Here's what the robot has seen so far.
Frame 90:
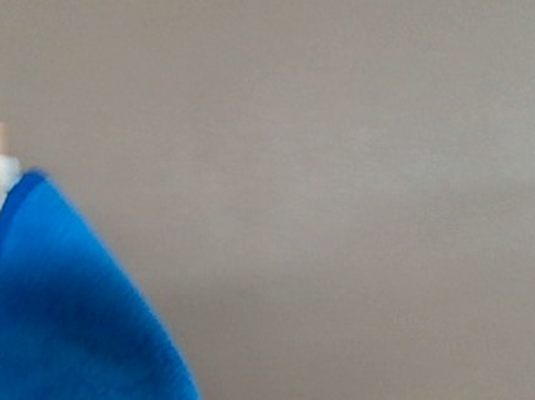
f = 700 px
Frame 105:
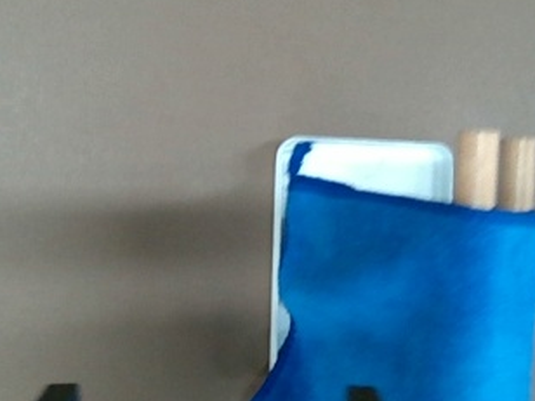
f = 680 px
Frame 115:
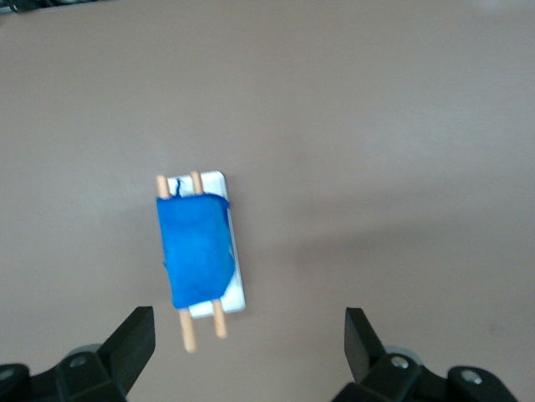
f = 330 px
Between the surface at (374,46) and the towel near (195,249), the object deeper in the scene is the surface at (374,46).
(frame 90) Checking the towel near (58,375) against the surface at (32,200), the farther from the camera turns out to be the surface at (32,200).
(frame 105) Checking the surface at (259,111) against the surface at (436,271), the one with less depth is the surface at (436,271).
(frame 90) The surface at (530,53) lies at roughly 26 inches from the camera.
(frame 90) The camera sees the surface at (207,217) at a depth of 18 inches.
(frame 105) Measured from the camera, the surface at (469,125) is 16 inches away.
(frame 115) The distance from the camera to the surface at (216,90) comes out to 22 inches.
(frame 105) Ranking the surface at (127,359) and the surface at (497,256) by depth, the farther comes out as the surface at (127,359).
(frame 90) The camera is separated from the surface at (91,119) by 17 inches.
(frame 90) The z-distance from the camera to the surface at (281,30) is 20 inches.
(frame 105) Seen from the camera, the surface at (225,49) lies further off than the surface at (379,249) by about 3 inches.
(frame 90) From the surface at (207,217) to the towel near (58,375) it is 11 inches.
